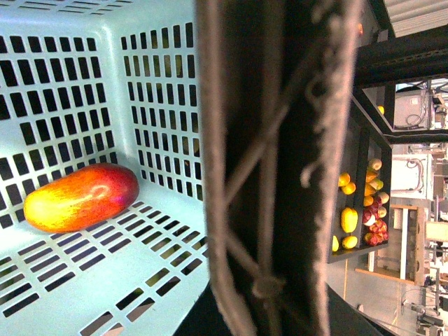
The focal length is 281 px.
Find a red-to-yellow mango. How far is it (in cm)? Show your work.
Pixel: (80, 197)
Endpoints: (71, 174), (92, 225)
Span in pixels = sqrt((92 - 71)^2 + (225 - 174)^2) = 55 px
Actual span ≈ 5.7 cm
Depth = focal length * actual span / span in pixels = 281 * 5.7 / 55 = 29.1 cm
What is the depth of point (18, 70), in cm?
24.1
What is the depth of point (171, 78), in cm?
26.8
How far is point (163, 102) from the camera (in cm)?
28.5
